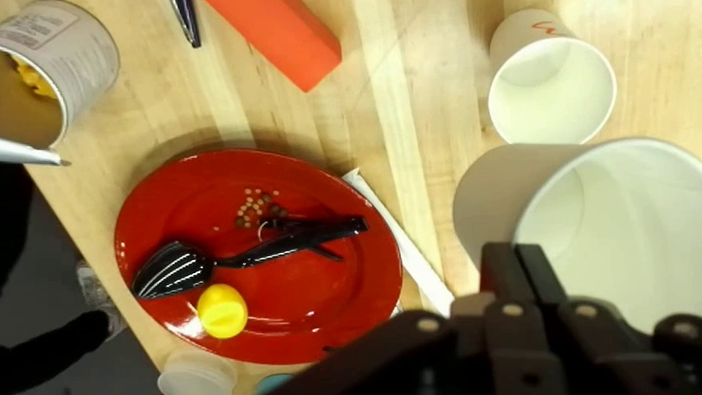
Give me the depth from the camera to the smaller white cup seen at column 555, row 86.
418 millimetres
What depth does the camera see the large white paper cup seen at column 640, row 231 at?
215 millimetres
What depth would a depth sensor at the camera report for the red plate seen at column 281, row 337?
612 millimetres
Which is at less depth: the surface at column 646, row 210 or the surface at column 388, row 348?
the surface at column 388, row 348
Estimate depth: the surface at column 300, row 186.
502 millimetres
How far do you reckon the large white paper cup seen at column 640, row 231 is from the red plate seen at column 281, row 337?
455 millimetres
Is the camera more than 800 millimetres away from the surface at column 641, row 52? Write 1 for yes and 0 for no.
0
